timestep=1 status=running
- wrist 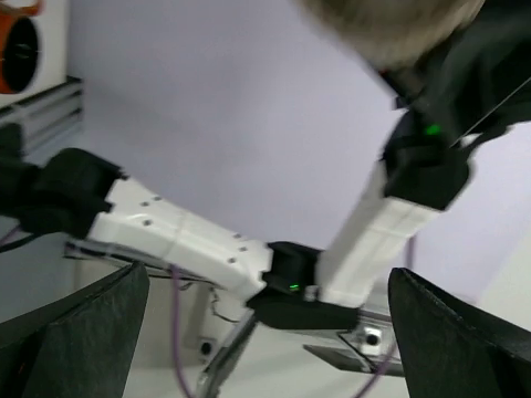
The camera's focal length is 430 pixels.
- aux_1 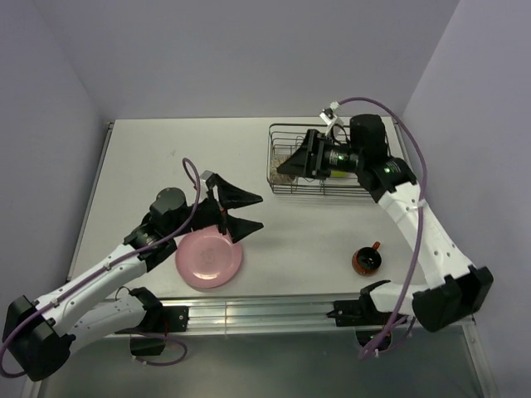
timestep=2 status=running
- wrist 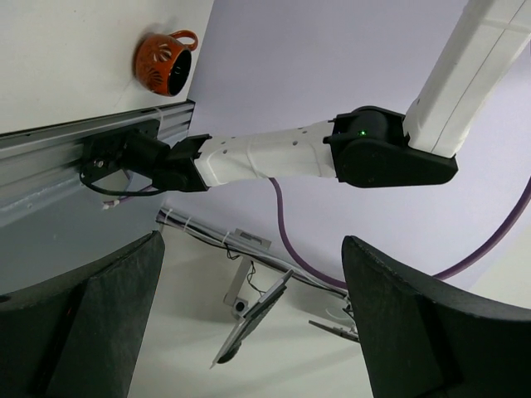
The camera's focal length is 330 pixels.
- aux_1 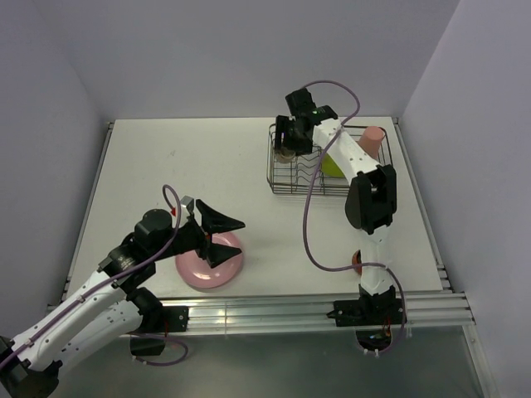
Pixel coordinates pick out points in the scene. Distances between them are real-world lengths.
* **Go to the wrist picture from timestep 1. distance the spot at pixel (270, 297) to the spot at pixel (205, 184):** 357 mm.
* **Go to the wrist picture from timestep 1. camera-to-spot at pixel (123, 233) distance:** 436 mm.
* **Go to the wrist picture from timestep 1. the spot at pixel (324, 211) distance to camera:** 810 mm.
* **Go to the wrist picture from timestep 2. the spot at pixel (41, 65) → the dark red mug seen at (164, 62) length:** 162 mm.
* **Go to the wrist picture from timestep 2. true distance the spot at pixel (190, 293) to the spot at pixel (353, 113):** 903 mm.
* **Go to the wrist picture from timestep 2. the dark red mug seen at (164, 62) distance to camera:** 434 mm.
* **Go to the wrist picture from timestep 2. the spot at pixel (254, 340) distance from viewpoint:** 1149 mm.
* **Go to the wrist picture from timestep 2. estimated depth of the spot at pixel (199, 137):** 487 mm.
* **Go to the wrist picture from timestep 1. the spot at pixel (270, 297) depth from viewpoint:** 480 mm.
